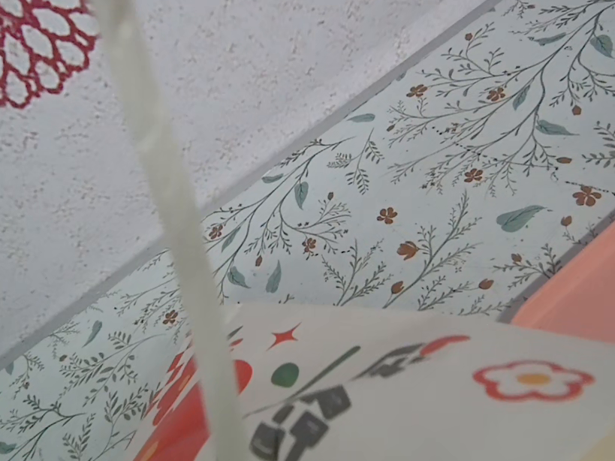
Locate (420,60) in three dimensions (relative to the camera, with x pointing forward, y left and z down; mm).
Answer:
(542, -115, -168)

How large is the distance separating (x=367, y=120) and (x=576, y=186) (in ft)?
0.67

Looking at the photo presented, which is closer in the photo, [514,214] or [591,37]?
[514,214]

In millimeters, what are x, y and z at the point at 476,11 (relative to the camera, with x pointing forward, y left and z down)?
(555, -177, -219)

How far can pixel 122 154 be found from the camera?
1.619 ft

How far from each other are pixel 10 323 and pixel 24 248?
95 millimetres

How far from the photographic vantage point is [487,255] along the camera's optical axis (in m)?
0.37

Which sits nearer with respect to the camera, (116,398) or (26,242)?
(116,398)

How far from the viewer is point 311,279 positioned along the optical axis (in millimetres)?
422

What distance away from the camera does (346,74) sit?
0.56m

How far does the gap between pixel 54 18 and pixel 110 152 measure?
0.403ft

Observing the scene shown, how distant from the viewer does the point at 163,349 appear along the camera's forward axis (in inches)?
17.29

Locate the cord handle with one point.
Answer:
(171, 163)

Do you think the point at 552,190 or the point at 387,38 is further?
the point at 387,38

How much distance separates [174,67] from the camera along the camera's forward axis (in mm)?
476

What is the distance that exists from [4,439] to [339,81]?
1.548 feet

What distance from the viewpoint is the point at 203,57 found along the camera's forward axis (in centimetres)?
48.3

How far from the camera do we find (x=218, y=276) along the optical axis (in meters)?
0.47
